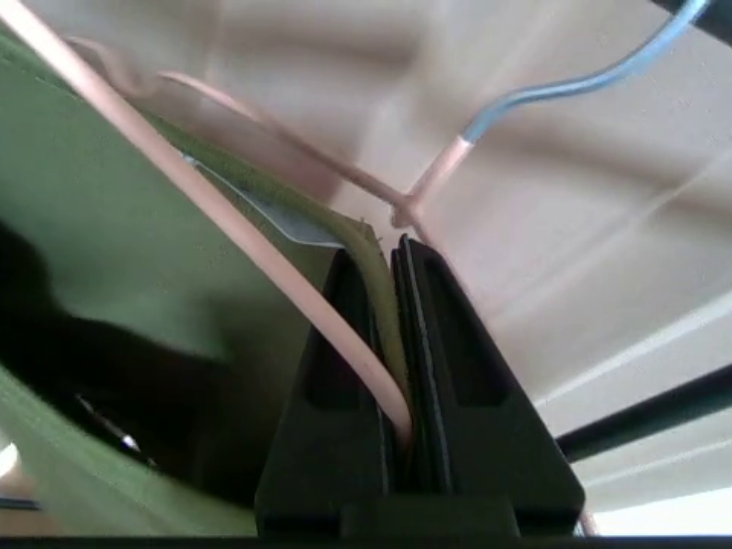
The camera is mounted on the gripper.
Q1. Range to the spot at (467, 98)? (in cm)
A1. 37.9cm

Q2. Say the depth of the spot at (658, 73). (in cm)
A2. 36.2cm

Q3. Along the viewing direction, how far away is the spot at (618, 197)? (in cm)
A3. 47.4cm

Q4. Between the spot at (500, 131) and the spot at (465, 218), which is at greater depth?
A4. the spot at (465, 218)

Q5. Is the spot at (540, 113) more distant from the camera than 93cm? Return a boolean.
A5. false

Q6. What's the spatial distance between the spot at (618, 197) and the spot at (500, 131)? (in cm)
A6. 15.1cm

